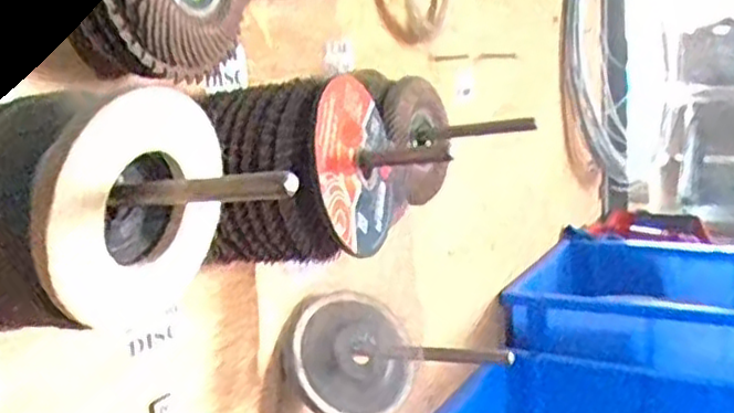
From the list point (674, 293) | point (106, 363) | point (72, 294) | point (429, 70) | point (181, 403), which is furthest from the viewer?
point (674, 293)

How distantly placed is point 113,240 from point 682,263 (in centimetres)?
93.8

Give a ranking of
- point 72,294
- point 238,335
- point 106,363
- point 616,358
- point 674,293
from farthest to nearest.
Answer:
1. point 674,293
2. point 616,358
3. point 238,335
4. point 106,363
5. point 72,294

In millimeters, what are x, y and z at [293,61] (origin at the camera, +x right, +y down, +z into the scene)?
(-50, -99, 521)

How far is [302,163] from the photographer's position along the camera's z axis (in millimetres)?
383

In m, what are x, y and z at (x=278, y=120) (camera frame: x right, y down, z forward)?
(-0.046, -0.044, 0.395)

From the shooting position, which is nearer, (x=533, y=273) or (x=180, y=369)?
(x=180, y=369)

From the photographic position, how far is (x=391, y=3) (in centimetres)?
64.1

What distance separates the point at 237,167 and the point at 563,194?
850 millimetres

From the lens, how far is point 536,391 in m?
0.880

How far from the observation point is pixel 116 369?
0.403m

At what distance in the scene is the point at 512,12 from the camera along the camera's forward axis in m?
0.880

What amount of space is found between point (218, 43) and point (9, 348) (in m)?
0.175

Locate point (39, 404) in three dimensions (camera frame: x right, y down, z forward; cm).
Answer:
(-15.4, 9.3, 36.1)

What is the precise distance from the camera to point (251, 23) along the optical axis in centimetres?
48.8

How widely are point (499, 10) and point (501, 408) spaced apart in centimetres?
45.6

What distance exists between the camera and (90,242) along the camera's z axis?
0.280 metres

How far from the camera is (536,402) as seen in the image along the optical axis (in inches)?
34.63

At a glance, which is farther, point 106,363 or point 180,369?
point 180,369

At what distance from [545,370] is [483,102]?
31.3cm

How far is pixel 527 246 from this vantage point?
41.65 inches

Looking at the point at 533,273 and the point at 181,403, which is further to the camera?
the point at 533,273

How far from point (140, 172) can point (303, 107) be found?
10.2 centimetres
